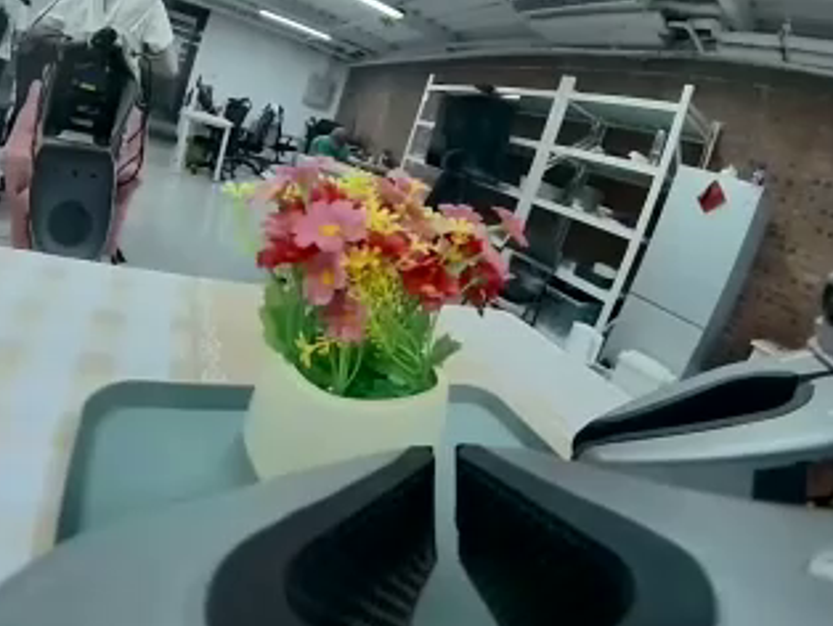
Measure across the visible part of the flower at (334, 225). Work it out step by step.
True size ≈ 3.2 cm
Edges: (293, 225), (364, 225)
Apparent size = 364 − 293 = 71 px
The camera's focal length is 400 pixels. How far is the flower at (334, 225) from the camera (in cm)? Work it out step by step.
Distance = focal length × true size / apparent size = 400 × 3.2 / 71 = 18.0 cm
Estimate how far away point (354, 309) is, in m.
0.184
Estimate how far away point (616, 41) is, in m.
3.100
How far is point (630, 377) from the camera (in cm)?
203.8
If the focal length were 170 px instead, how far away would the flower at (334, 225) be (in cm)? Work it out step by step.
Distance = focal length × true size / apparent size = 170 × 3.2 / 71 = 7.7 cm
